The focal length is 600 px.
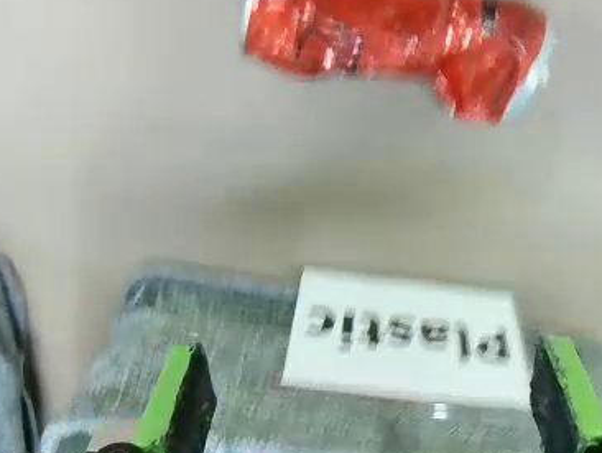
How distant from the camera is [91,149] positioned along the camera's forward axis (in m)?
0.293

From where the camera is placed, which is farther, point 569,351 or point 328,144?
point 328,144

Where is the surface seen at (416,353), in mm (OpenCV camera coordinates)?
(51, 57, 258)

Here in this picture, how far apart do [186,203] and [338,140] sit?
83 millimetres

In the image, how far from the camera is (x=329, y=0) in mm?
220

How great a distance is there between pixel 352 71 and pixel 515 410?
0.157 meters

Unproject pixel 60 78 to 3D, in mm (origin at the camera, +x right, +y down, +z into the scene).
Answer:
(-125, -74, 282)

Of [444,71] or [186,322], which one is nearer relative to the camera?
[444,71]

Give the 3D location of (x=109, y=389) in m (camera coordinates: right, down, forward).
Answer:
(-0.078, 0.066, 0.226)

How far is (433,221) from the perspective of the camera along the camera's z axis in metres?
0.289

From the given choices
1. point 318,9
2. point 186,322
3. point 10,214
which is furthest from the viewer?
point 10,214

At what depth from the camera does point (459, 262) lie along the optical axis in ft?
0.967

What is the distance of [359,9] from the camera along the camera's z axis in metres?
0.221

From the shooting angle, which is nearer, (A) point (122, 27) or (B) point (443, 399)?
(B) point (443, 399)

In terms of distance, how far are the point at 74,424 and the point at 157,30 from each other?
180 millimetres

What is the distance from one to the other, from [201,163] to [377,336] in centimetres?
11.9

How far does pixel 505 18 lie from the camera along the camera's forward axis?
0.715 ft

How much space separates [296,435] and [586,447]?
0.450 ft

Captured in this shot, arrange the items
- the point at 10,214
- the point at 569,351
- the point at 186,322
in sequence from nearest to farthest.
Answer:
1. the point at 569,351
2. the point at 186,322
3. the point at 10,214

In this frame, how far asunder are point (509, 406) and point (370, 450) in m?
0.066

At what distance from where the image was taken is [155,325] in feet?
0.854

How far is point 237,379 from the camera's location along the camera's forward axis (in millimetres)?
238

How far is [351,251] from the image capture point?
0.298 meters
